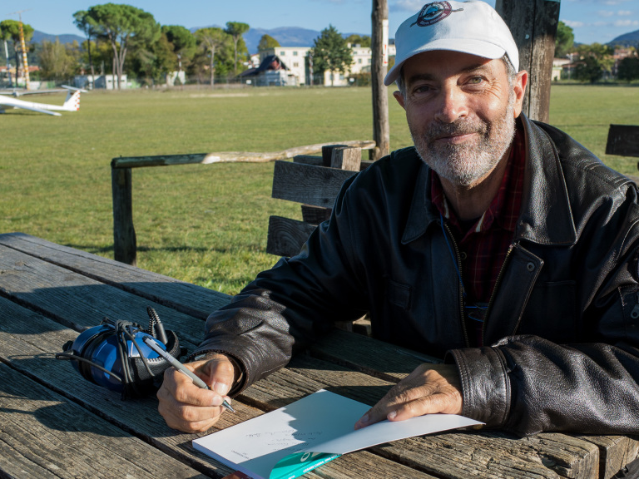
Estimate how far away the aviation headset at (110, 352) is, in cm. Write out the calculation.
Edge pixels: (80, 332), (157, 388)
Actual size ~ 24.5 cm
Size in the image = sqrt((157 - 80)**2 + (388 - 332)**2) = 95 px
Focal length ~ 660 px
Distance from the camera = focal length * actual size / size in the image = 660 * 24.5 / 95 = 170.2 cm
